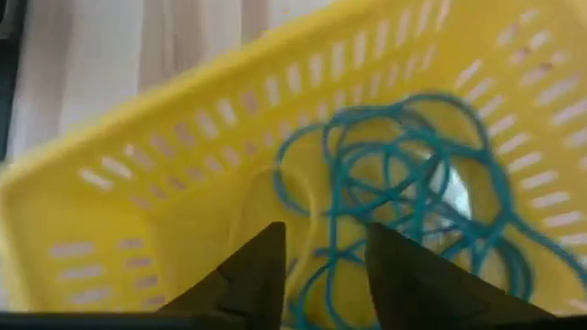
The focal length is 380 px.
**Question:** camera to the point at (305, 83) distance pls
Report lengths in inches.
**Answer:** Around 4.5in.

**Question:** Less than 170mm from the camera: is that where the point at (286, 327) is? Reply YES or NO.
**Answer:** YES.

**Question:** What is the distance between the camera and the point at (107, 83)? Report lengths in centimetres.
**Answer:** Around 15.8cm.

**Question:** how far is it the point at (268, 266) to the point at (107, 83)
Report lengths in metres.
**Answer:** Around 0.122m.

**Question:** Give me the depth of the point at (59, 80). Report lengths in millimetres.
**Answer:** Around 159mm.

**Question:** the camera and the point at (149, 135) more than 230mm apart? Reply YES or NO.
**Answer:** NO.

